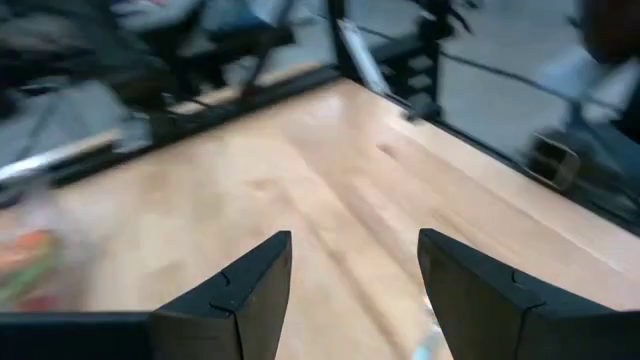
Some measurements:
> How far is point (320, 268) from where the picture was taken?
About 31.1 cm.
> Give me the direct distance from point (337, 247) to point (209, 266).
About 13.7 cm.
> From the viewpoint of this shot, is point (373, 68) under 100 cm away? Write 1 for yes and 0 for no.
1
